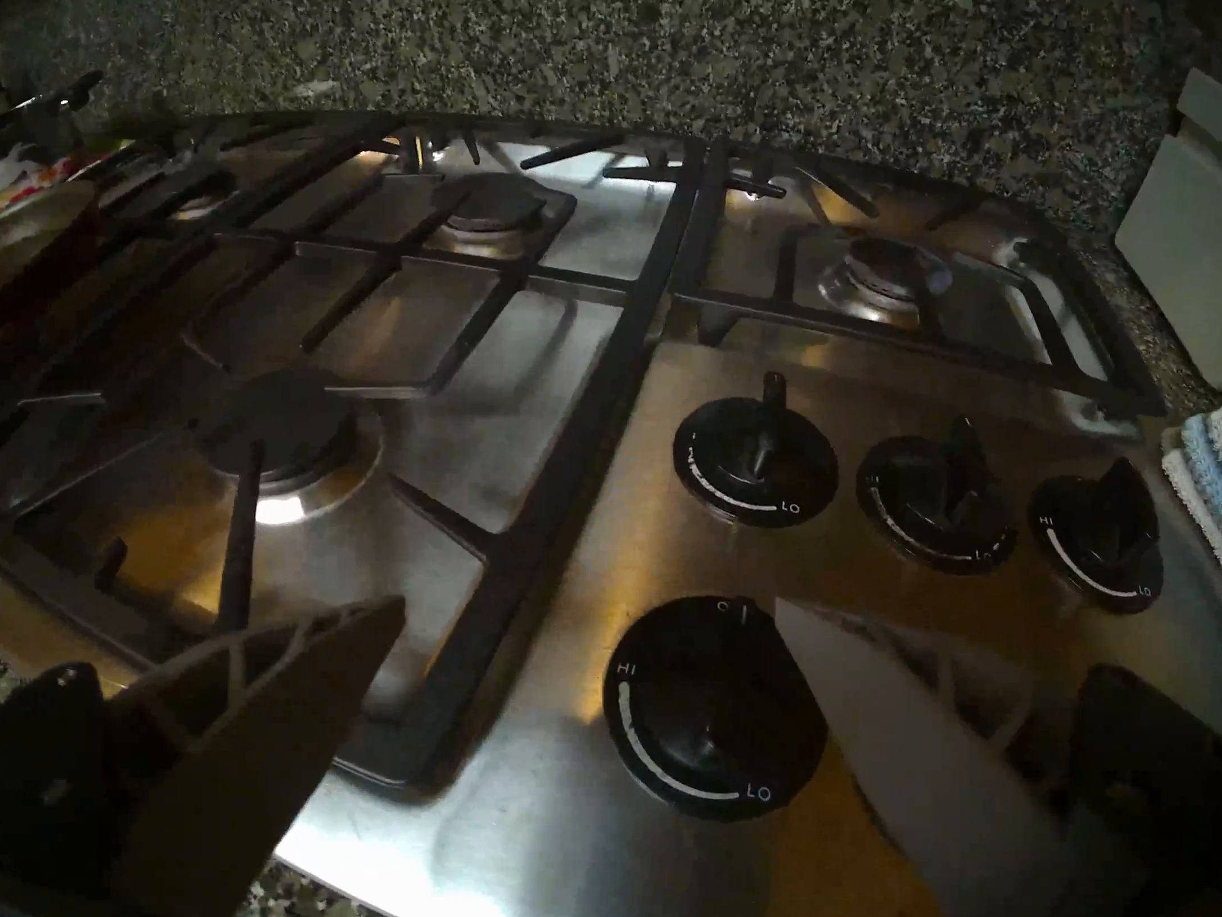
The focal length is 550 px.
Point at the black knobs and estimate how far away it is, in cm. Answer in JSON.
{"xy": [712, 716], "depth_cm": 15.2}
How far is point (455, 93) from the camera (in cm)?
51.0
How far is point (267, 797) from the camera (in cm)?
6.7
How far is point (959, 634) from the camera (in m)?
0.18
